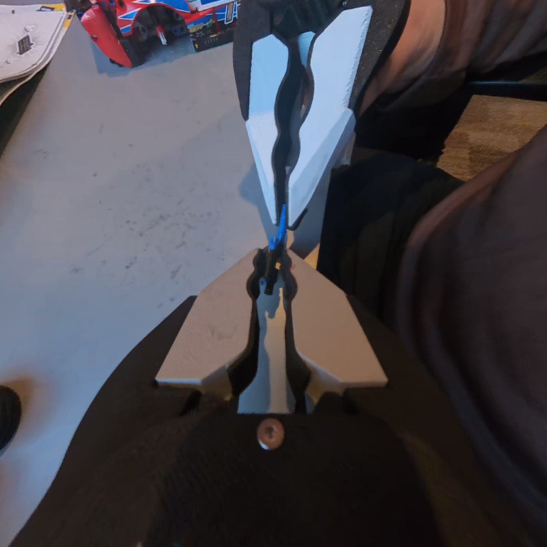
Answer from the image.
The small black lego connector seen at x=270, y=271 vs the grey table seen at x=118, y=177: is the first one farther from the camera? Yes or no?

No

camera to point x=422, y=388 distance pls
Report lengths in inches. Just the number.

2.5

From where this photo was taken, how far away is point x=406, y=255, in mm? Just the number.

224

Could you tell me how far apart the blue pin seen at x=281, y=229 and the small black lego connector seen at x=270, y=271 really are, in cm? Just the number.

2.9

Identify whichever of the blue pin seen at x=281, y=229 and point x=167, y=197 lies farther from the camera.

point x=167, y=197

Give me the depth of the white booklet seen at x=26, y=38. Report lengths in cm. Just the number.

27.9

